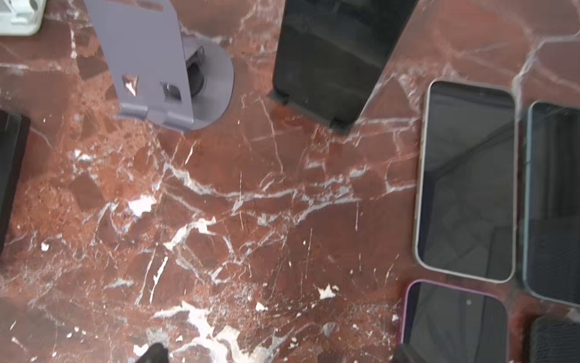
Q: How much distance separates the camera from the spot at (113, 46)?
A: 0.187 m
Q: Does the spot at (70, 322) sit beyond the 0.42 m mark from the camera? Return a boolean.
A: False
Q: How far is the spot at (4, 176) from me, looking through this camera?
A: 0.219 m
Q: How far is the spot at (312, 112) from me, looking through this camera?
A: 0.234 m
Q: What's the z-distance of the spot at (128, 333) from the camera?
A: 0.203 m
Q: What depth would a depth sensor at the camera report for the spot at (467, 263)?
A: 0.219 m
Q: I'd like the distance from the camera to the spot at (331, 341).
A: 0.208 m
